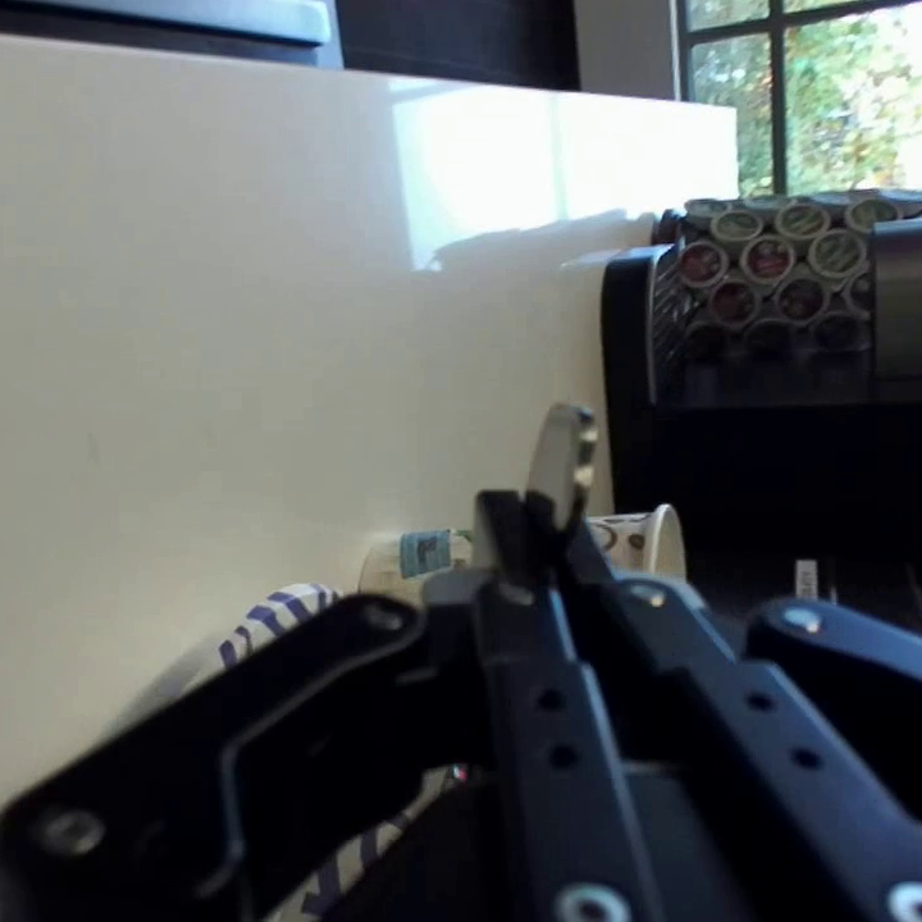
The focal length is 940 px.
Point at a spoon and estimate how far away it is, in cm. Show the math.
Position in the image: (566, 465)
Endpoints: (547, 537), (577, 405)
Apparent size = √((577 - 547)² + (537 - 405)²) = 135 px
True size ≈ 2.2 cm
Depth = focal length · true size / apparent size = 940 · 2.2 / 135 = 15.3 cm
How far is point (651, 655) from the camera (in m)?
0.112
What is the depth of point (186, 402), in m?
0.273
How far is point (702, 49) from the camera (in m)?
3.704
